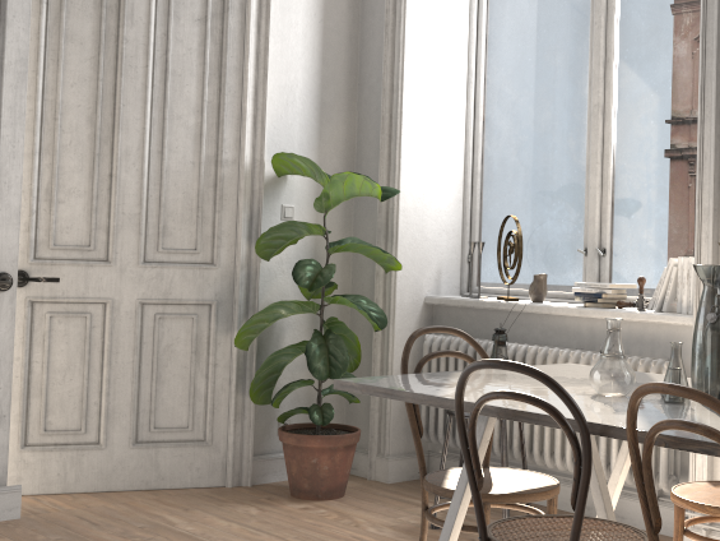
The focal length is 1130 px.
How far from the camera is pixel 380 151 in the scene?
582 centimetres

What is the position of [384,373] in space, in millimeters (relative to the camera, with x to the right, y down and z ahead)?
(127, 522, 5830)

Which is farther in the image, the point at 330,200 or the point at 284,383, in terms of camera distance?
the point at 284,383

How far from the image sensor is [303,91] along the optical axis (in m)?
5.82

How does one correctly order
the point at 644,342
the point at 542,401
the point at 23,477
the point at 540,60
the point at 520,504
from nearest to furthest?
the point at 542,401
the point at 520,504
the point at 644,342
the point at 23,477
the point at 540,60

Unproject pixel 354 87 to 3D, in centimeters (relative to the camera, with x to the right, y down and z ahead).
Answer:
(-3, -98, 603)

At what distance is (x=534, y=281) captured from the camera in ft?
17.8

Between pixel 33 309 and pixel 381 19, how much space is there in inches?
88.8

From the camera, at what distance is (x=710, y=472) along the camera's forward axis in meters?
4.32

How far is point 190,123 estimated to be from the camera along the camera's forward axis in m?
5.55

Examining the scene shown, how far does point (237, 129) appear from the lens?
5589mm

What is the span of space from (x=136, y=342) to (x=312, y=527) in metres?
1.29

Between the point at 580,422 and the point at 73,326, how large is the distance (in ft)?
11.0

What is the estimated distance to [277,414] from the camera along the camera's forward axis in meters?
5.79

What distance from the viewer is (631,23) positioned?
5.26 metres

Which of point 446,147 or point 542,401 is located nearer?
point 542,401

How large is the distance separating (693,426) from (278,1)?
393cm

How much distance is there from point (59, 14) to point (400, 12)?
1665mm

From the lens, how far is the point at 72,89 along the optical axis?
5.39 m

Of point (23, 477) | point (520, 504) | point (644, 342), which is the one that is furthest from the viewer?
point (23, 477)

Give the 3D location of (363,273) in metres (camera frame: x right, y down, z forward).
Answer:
(0.02, 0.01, 5.98)

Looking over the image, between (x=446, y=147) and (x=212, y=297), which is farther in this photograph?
(x=446, y=147)

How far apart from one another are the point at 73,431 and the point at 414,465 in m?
1.69
